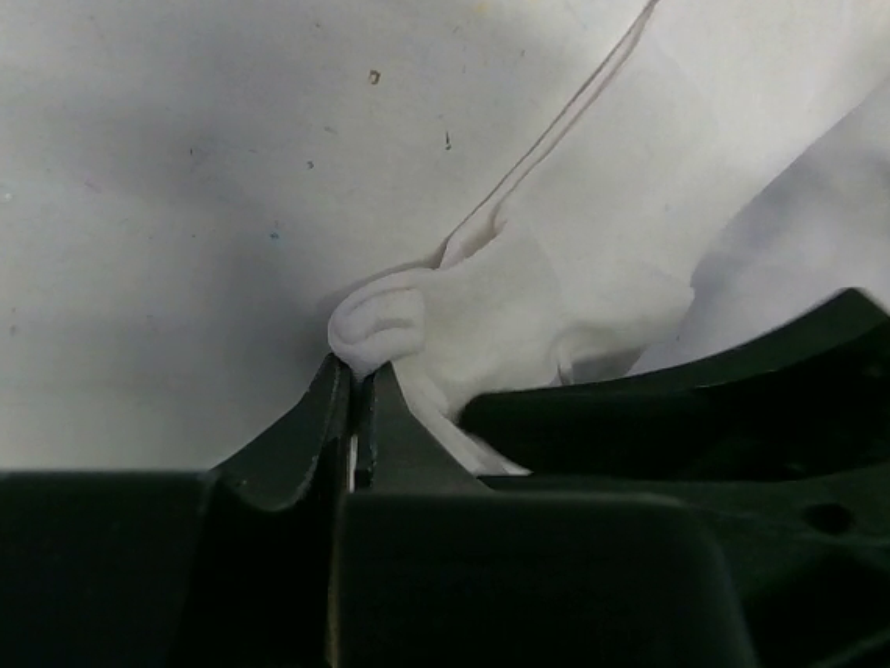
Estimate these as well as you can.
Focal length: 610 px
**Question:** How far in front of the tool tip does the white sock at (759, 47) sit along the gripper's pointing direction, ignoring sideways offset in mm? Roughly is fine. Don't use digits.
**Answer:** one hundred one millimetres

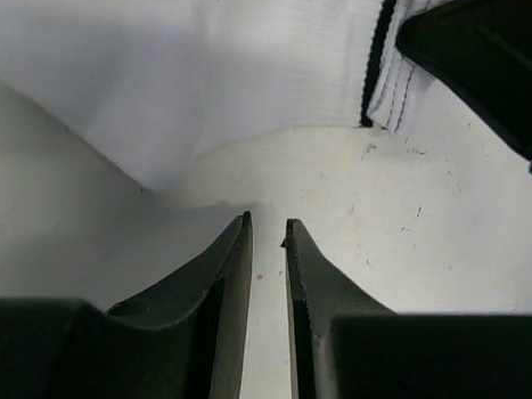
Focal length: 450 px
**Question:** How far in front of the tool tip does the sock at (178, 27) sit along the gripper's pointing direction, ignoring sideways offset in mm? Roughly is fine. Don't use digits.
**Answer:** thirty-seven millimetres

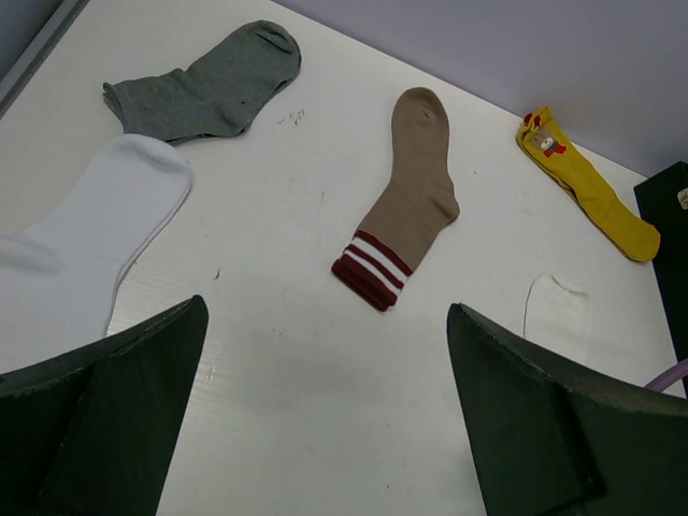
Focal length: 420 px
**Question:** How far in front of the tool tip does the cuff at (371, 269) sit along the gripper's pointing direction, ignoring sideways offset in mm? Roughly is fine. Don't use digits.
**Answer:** one hundred eighty-nine millimetres

